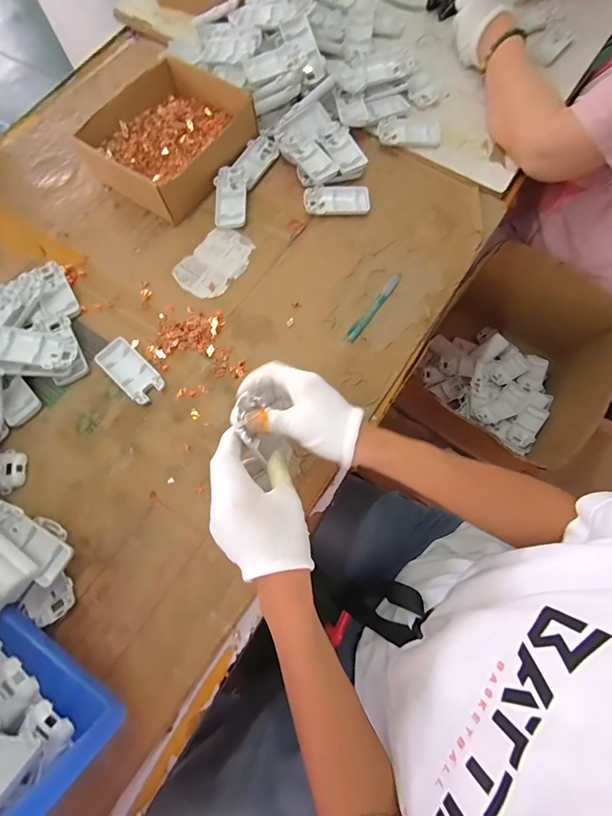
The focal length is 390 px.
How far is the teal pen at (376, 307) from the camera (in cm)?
53.4
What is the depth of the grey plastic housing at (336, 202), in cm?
58.0
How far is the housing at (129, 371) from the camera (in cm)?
50.4
